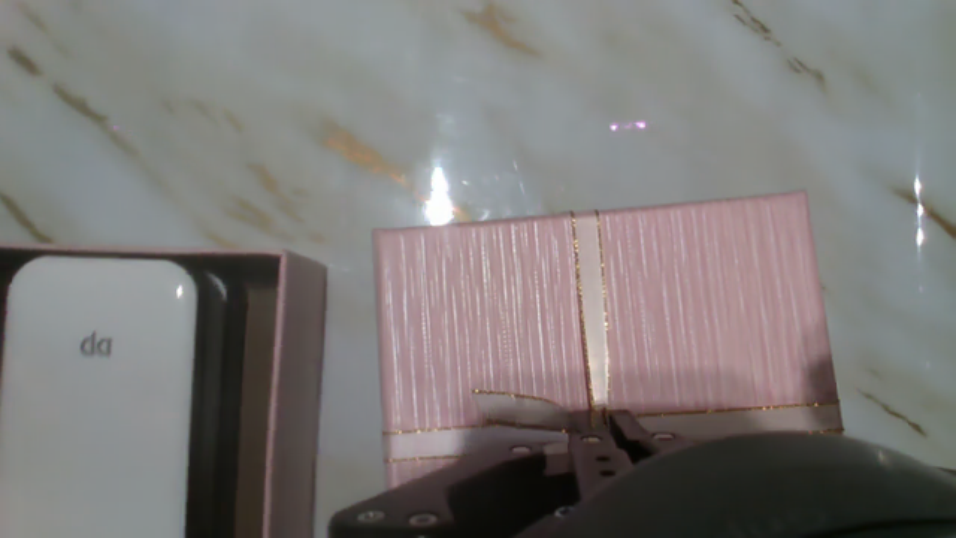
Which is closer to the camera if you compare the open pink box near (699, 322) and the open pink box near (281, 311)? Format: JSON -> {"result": "open pink box near (699, 322)"}
